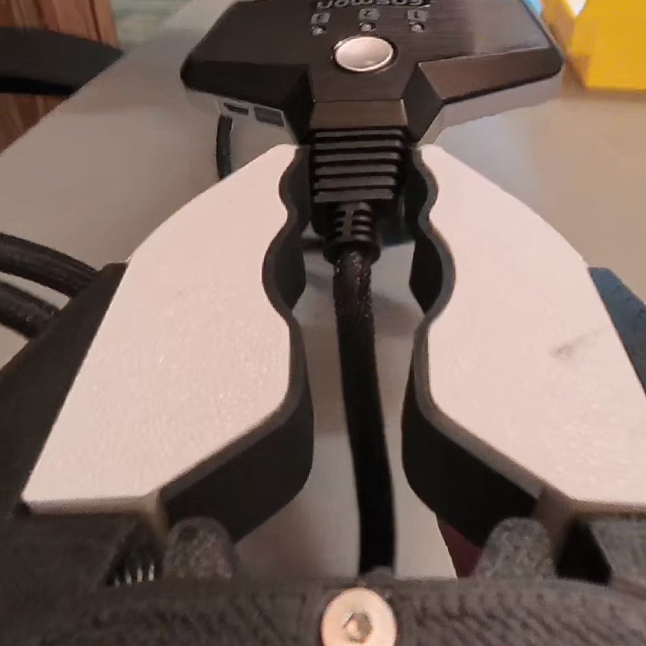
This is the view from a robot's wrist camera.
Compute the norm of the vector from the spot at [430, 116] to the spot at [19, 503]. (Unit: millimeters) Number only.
115
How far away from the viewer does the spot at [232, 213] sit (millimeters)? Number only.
104
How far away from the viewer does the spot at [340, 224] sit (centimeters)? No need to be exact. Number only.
13
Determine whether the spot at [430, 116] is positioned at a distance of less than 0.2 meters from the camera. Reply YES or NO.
YES
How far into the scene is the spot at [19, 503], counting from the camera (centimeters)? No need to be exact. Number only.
7
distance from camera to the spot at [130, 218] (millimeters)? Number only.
296
